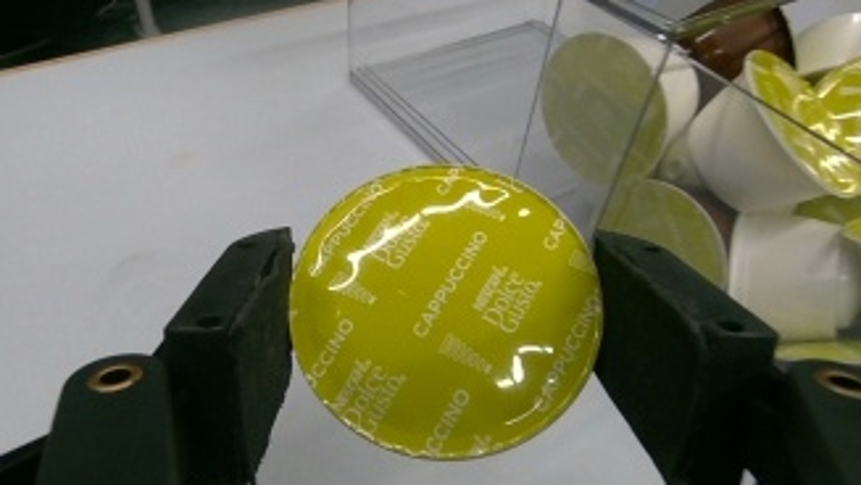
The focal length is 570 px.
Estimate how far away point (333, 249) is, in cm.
9.4
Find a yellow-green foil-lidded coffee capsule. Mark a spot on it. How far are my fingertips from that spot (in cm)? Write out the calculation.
Where the fingertips would meet: at (433, 277), depth: about 11.4 cm
Yellow-green foil-lidded coffee capsule: at (448, 293), depth: about 8.9 cm
Forward = object depth - fingertip depth = 8.9 - 11.4 = -2.5 cm
Right of the fingertips: about 0.0 cm
Down from the fingertips: about 0.1 cm
Total distance = sqrt(forward^2 + right^2 + down^2) = sqrt((-2.5)^2 + 0.0^2 + 0.1^2) = 2.5 cm
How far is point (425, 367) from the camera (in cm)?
8.7
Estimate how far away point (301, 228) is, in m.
0.322
